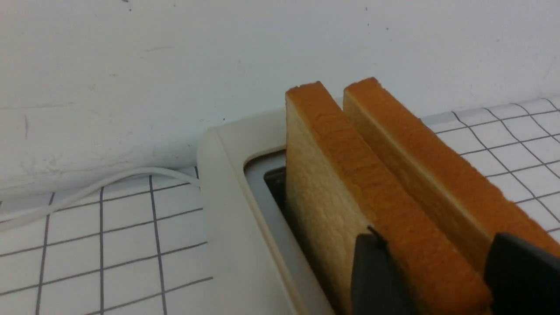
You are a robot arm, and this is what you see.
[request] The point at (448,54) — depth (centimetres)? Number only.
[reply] 44.6
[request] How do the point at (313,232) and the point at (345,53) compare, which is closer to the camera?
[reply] point at (313,232)
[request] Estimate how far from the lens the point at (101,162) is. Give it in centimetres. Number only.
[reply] 40.7
